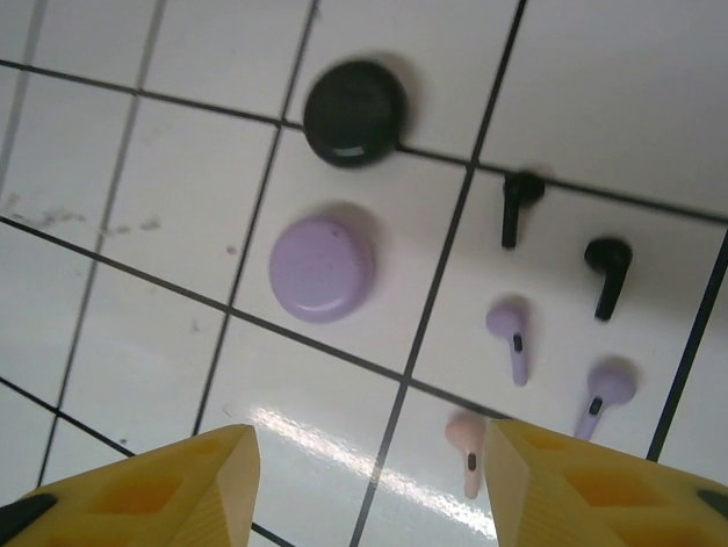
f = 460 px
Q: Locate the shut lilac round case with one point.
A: column 322, row 268
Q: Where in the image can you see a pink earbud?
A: column 468, row 450
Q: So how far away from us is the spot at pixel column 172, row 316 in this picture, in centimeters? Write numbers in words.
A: Twenty-five centimetres
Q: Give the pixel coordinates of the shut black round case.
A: column 353, row 113
